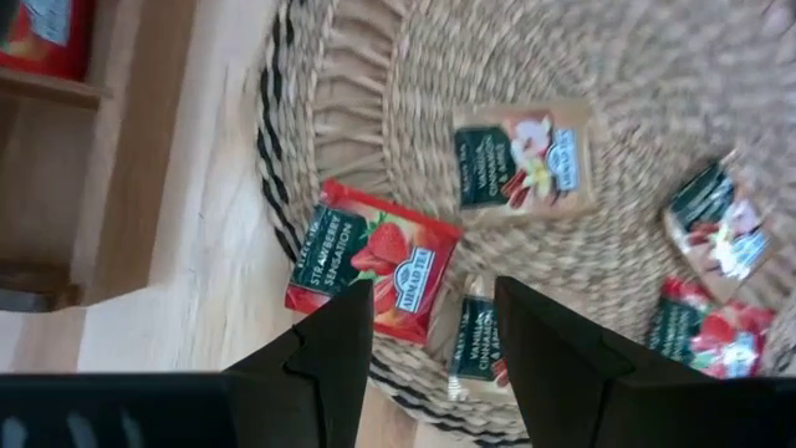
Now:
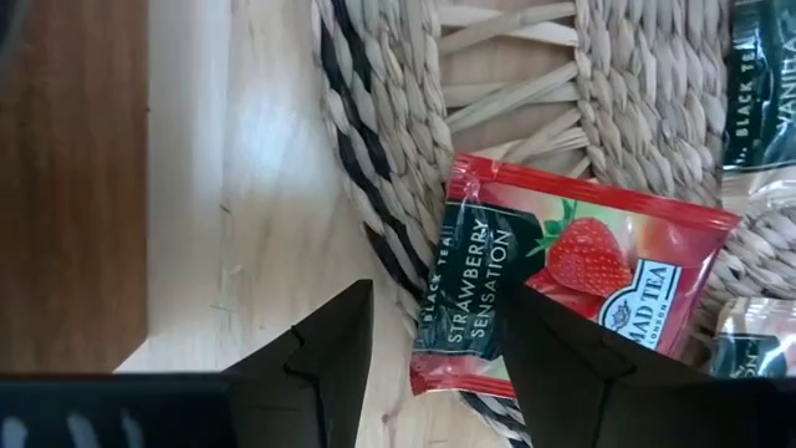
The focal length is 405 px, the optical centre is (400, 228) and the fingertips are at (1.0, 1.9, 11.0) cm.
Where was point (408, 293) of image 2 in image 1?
[293, 261]
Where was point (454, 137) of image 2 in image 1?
[321, 183]
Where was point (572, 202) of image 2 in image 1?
[384, 213]
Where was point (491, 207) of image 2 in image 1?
[342, 211]
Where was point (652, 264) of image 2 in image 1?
[420, 249]
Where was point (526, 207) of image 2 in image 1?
[360, 213]
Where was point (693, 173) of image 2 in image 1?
[447, 207]
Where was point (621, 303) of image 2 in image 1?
[404, 268]
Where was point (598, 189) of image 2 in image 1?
[398, 209]
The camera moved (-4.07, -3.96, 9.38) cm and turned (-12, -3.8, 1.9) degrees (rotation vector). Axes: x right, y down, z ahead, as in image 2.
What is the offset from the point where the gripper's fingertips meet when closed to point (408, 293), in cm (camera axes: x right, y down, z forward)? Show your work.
In image 1: (293, 261)
Lens distortion: small
Corrected for the turn = (293, 261) rotated by (12, 3.8, -1.9) degrees = (321, 179)
Parallax in y = 179 - 293 = -114 px
Pixels from centre = 179 - 228 = -49 px
Depth = (focal length * move down - pixels from centre * move ahead) / parallax = (405 * (-3.96) - (-49) * 9.38) / (-114) = (-1603.8 - (-459.62)) / (-114) = -1144.18 / (-114) = 10.0 cm
Right of the camera = (x - centre x) * depth / focal length = (408 - 400) * 10.0 / 405 = 0.2 cm
Down from the camera = (y - centre y) * depth / focal length = (293 - 228) * 10.0 / 405 = 1.6 cm
Offset = (right, down, depth) - fingertips = (0.2, 1.6, 10.0) - (1.0, 1.9, 11.0) = (-0.8, -0.3, -1.0) cm
If I closed now, would that point be between the fingertips? yes
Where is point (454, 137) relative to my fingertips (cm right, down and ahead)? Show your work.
In image 1: (321, 183)
Lens distortion: small
Corrected for the turn = (321, 183) rotated by (12, 3.8, -1.9) degrees = (343, 97)
Parallax in x = 343 - 454 = -111 px
Pixels from centre = 343 - 400 = -57 px
Depth = (focal length * move right - pixels from centre * move ahead) / parallax = (405 * (-4.07) - (-57) * 9.38) / (-111) = (-1648.35 - (-534.66)) / (-111) = -1113.69 / (-111) = 10.0 cm
Right of the camera = (x - centre x) * depth / focal length = (454 - 400) * 10.0 / 405 = 1.3 cm
Down from the camera = (y - centre y) * depth / focal length = (137 - 228) * 10.0 / 405 = -2.2 cm
Offset = (right, down, depth) - fingertips = (1.3, -2.2, 10.0) - (1.0, 1.9, 11.0) = (0.3, -4.1, -1.0) cm
If I closed now, would that point be between the fingertips? no
